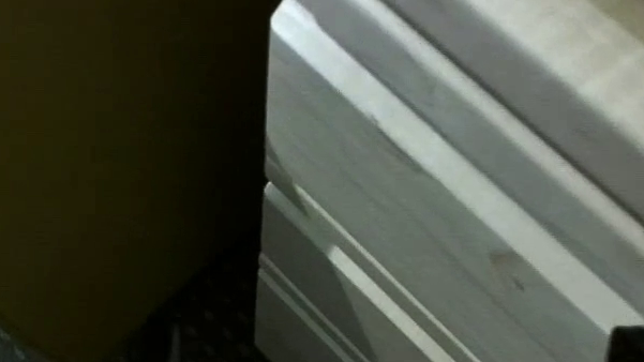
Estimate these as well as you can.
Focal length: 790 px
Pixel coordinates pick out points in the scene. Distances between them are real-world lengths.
Prompt: Distance from the point at (17,130) to the point at (108,187)?
Response: 4.5 inches

Prompt: So how far away from us is the point at (108,187) in this picture?
Response: 21.8 inches

Prompt: I'm wondering how far the point at (5,132) is from the point at (120,281).
Response: 9.7 inches

